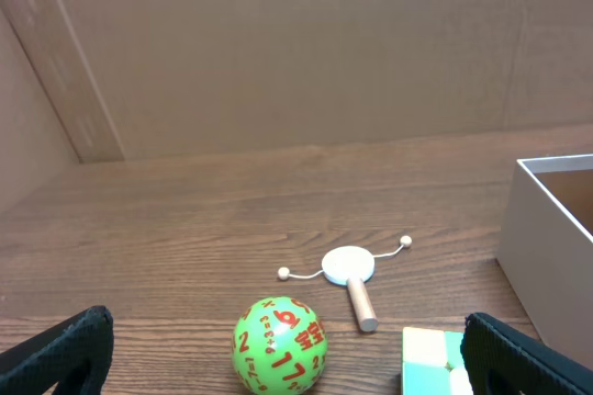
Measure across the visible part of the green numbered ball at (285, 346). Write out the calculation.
Physical size ≈ 6.1 cm
Edge pixels: (232, 346), (326, 346)
Size in the image = 326 − 232 = 94 px
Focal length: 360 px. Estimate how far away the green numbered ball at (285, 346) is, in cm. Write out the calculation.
Depth = focal length × physical size / size in the image = 360 × 6.1 / 94 = 23.4 cm
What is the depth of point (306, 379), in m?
0.22
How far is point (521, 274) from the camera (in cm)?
28.2
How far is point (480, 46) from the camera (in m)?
0.51
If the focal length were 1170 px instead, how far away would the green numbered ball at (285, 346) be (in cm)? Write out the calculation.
Depth = focal length × physical size / size in the image = 1170 × 6.1 / 94 = 75.9 cm
